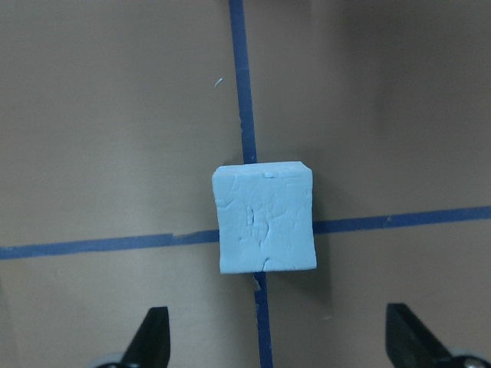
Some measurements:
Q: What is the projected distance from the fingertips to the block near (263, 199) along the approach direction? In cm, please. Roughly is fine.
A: Estimated 5 centimetres.
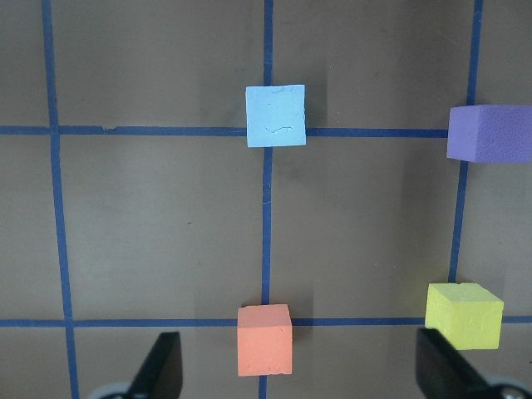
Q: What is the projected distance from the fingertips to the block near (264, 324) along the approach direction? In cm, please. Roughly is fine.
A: Estimated 26 centimetres.
